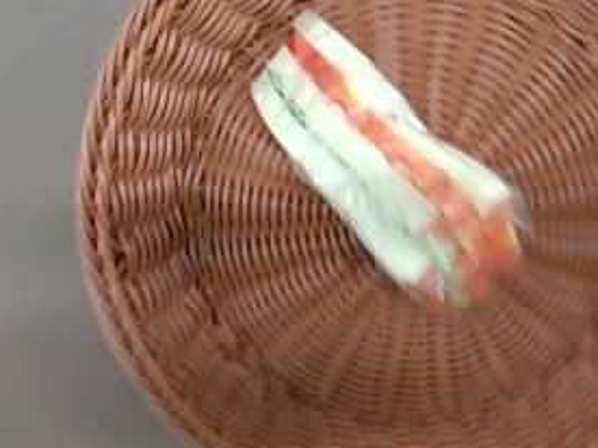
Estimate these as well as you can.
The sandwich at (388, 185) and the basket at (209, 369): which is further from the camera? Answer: The basket.
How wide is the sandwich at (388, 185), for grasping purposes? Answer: 0.051 m.
